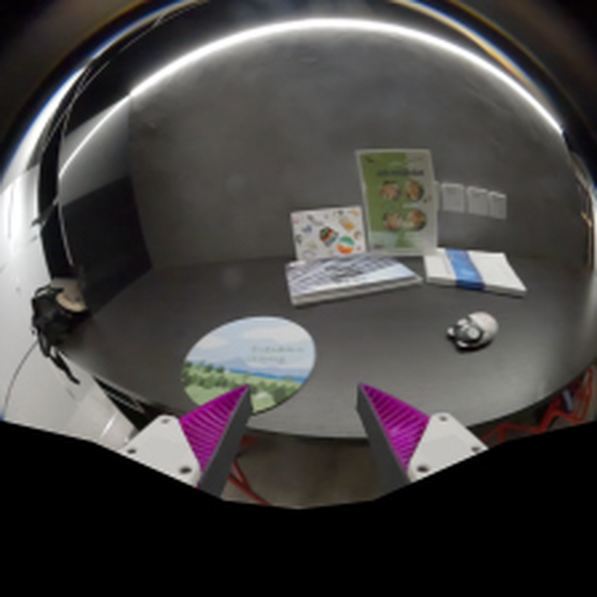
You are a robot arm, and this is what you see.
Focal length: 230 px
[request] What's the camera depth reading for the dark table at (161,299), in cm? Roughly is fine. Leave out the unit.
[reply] 62
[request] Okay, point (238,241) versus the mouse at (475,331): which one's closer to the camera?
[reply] mouse at (475,331)
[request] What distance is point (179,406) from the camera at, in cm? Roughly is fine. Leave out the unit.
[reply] 27
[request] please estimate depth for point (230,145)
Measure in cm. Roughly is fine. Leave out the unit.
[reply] 62
